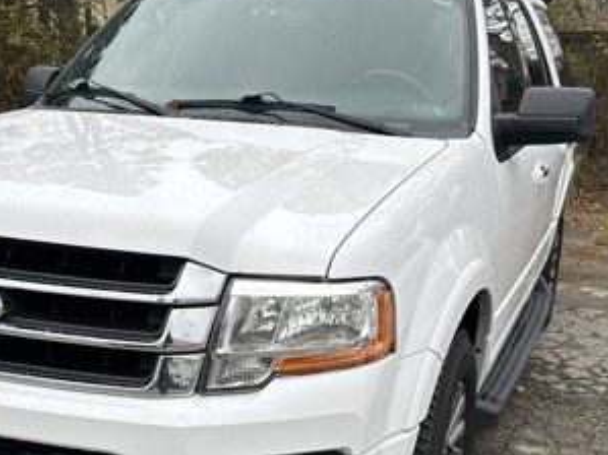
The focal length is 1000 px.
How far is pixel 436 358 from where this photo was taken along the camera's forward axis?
2.59 meters

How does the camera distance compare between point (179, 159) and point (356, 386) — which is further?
point (179, 159)

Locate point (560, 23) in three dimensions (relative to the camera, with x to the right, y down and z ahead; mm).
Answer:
(3586, -2843, 14741)

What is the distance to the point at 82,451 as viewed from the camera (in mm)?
2257

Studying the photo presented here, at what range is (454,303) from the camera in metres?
2.75

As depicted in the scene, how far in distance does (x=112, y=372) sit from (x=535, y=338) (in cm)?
279

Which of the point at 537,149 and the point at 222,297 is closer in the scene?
the point at 222,297

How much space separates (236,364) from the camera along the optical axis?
88.3 inches

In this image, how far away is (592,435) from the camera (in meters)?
4.45

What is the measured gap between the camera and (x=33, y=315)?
2.31 metres

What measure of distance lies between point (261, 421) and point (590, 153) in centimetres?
1097

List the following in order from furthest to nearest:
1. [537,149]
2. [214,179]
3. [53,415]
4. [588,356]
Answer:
1. [588,356]
2. [537,149]
3. [214,179]
4. [53,415]

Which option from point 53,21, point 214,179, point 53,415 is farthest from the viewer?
point 53,21

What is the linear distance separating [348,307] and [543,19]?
388 cm

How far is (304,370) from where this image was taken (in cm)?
228

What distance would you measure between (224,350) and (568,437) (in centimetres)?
264

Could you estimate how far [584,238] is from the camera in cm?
932

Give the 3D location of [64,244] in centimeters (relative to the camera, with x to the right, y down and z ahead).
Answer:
(-55, 4, 227)

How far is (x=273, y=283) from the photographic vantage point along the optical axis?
7.43 feet

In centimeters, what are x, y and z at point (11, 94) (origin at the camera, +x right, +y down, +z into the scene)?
(-456, -207, 1561)

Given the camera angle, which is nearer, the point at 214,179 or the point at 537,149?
the point at 214,179

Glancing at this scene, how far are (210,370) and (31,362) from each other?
448 millimetres

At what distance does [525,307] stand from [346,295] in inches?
109
